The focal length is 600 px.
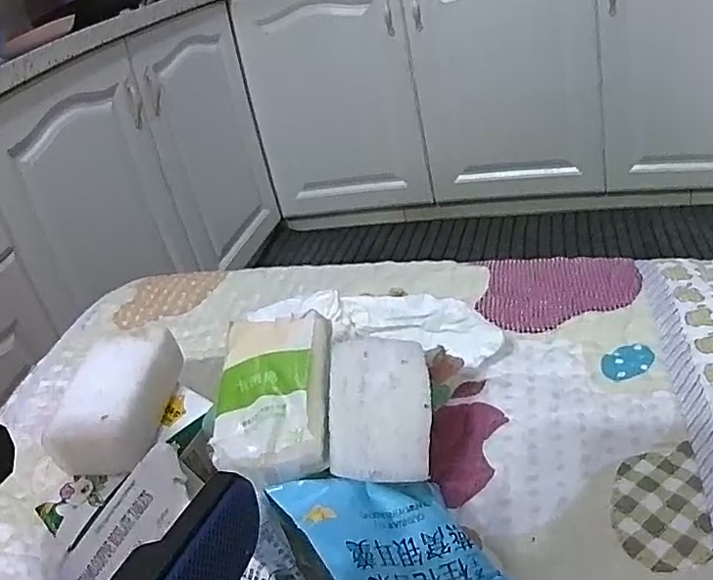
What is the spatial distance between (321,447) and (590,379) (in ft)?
0.523

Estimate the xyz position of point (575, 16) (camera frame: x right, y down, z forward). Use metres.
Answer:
(0.493, -0.668, 1.276)

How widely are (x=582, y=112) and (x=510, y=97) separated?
7.35 inches

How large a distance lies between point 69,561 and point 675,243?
4.671 ft

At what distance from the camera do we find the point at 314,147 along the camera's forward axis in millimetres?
1648

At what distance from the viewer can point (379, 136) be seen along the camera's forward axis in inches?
62.54

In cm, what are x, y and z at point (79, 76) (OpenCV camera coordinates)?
(-51.9, -37.6, 96.9)

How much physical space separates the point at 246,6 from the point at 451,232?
829 millimetres

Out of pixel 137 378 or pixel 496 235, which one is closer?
pixel 137 378

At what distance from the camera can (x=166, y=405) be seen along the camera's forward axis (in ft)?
1.066

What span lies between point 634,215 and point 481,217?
418mm

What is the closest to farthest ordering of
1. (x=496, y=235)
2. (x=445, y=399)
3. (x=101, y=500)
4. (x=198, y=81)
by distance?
1. (x=101, y=500)
2. (x=445, y=399)
3. (x=198, y=81)
4. (x=496, y=235)

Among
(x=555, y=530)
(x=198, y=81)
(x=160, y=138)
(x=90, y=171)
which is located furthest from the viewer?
(x=198, y=81)

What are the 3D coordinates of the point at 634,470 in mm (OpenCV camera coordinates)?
(131, 88, 259)

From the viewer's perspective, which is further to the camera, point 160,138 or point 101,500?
point 160,138

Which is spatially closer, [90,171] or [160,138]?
[90,171]

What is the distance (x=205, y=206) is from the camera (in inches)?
54.51

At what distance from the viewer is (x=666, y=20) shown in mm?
1213

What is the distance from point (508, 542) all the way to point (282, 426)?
0.373 ft

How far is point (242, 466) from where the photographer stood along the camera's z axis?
255 mm

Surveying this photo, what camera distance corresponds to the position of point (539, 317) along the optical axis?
0.373 meters

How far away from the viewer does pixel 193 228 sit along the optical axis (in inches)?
52.69

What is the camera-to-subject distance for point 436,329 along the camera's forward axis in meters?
0.342
